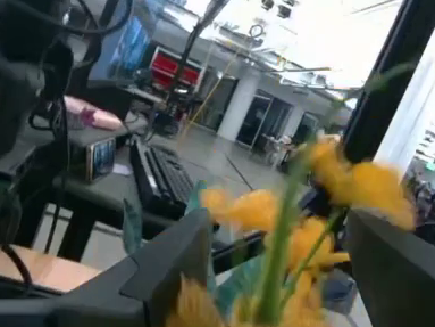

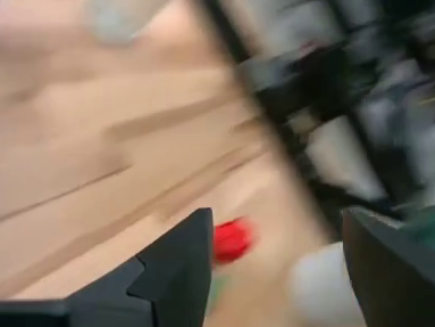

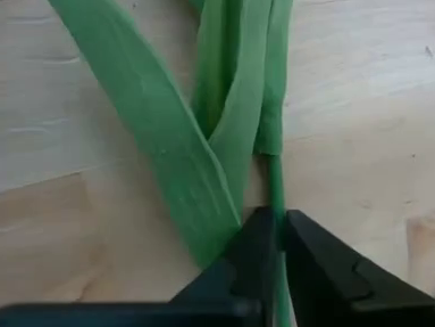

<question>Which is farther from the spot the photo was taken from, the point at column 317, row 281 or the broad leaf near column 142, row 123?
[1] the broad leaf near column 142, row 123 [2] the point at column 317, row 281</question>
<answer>[1]</answer>
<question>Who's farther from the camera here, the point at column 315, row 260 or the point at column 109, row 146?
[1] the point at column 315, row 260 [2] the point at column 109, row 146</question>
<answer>[2]</answer>
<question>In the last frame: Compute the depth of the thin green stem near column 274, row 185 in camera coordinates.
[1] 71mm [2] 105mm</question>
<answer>[2]</answer>
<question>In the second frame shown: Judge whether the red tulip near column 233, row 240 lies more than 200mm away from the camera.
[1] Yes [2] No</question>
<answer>[1]</answer>
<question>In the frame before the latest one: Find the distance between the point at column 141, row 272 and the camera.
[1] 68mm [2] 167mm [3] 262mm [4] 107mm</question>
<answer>[1]</answer>
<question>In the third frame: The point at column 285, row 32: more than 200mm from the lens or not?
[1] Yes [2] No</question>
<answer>[2]</answer>
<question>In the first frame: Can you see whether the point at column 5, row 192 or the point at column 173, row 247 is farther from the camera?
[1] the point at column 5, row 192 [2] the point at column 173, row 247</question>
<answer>[1]</answer>
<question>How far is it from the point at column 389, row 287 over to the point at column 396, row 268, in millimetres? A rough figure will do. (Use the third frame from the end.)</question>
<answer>5mm</answer>
